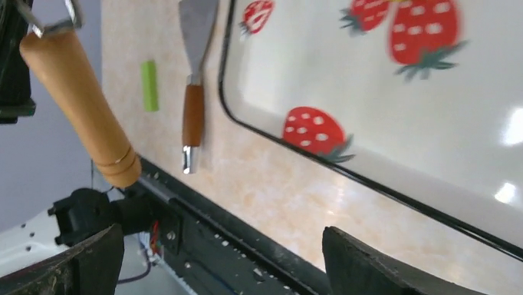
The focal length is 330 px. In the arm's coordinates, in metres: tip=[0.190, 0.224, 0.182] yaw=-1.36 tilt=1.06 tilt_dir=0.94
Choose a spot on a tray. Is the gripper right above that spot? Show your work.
Tray: at (402, 88)
Spot straight below the gripper: (386, 193)
Error right in the picture ≈ 0.004 m
Error up in the picture ≈ 0.077 m
Picture right, in the arm's axes = (cos(yaw), sin(yaw)) = (cos(-1.36), sin(-1.36)) = (0.209, -0.978)
Picture up, in the arm's axes = (-sin(yaw), cos(yaw)) = (0.978, 0.209)
Move = error right · picture right + error up · picture up = 0.004 · (0.209, -0.978) + 0.077 · (0.978, 0.209) = (0.076, 0.012) m
New position = tip + move = (0.190, 0.224) + (0.076, 0.012) = (0.266, 0.236) m
Length of the move = √(0.076² + 0.012²) = 0.077 m
Lined up (within 0.02 m)? 0.077 ≥ 0.02, so no
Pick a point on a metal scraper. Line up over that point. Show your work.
Metal scraper: at (196, 34)
Spot straight below the gripper: (386, 193)
Error right in the picture ≈ -0.252 m
Error up in the picture ≈ 0.166 m
Picture right, in the arm's axes = (cos(yaw), sin(yaw)) = (cos(-1.36), sin(-1.36)) = (0.209, -0.978)
Picture up, in the arm's axes = (-sin(yaw), cos(yaw)) = (0.978, 0.209)
Move = error right · picture right + error up · picture up = -0.252 · (0.209, -0.978) + 0.166 · (0.978, 0.209) = (0.110, 0.281) m
New position = tip + move = (0.190, 0.224) + (0.110, 0.281) = (0.300, 0.505) m
Length of the move = √(0.110² + 0.281²) = 0.302 m
Lined up to begin with (within 0.02 m)? 0.302 ≥ 0.02, so no
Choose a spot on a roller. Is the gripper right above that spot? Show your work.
Roller: at (54, 55)
Spot straight below the gripper: (386, 193)
Error right in the picture ≈ -0.080 m
Error up in the picture ≈ 0.082 m
Picture right, in the arm's axes = (cos(yaw), sin(yaw)) = (cos(-1.36), sin(-1.36)) = (0.209, -0.978)
Picture up, in the arm's axes = (-sin(yaw), cos(yaw)) = (0.978, 0.209)
Move = error right · picture right + error up · picture up = -0.080 · (0.209, -0.978) + 0.082 · (0.978, 0.209) = (0.063, 0.095) m
New position = tip + move = (0.190, 0.224) + (0.063, 0.095) = (0.253, 0.319) m
Length of the move = √(0.063² + 0.095²) = 0.114 m
Lined up (within 0.02 m)? 0.114 ≥ 0.02, so no
